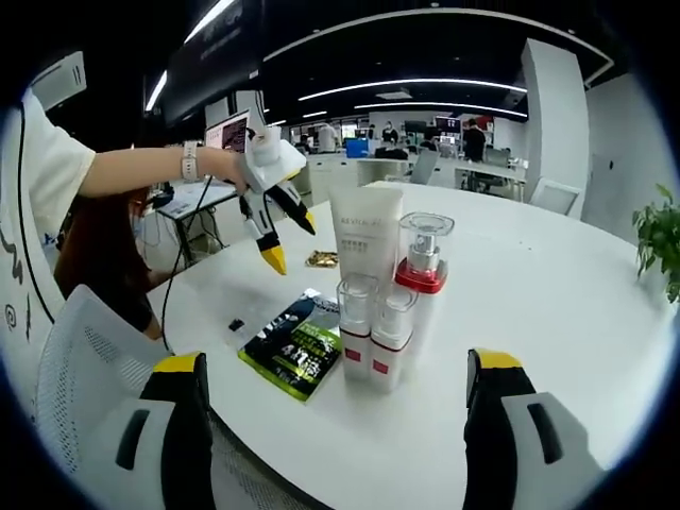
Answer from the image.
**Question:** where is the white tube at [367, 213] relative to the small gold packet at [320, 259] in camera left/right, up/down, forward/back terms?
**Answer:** right: 56 mm, up: 40 mm and back: 289 mm

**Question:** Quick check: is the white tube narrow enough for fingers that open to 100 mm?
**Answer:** yes

